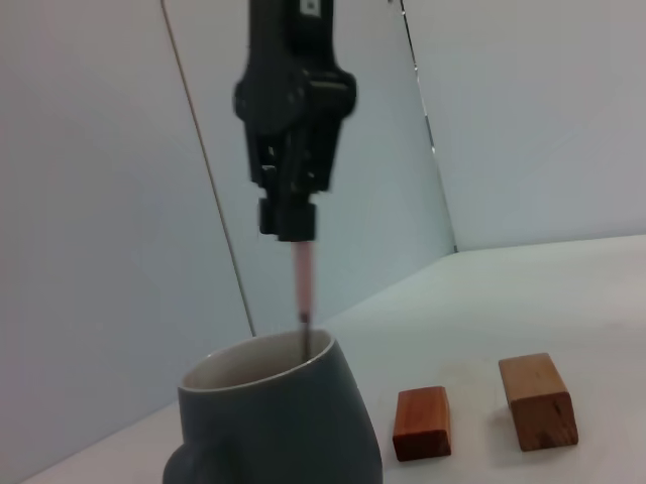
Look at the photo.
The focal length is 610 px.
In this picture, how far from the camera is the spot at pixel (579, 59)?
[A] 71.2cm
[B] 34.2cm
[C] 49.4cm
A
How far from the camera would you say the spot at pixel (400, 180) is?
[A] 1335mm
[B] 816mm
B
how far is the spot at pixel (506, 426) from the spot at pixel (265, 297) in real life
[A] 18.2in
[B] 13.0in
B
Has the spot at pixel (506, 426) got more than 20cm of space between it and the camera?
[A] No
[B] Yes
B
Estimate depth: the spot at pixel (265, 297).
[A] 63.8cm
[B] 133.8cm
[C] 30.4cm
A
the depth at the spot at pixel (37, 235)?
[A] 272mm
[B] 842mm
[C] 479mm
C
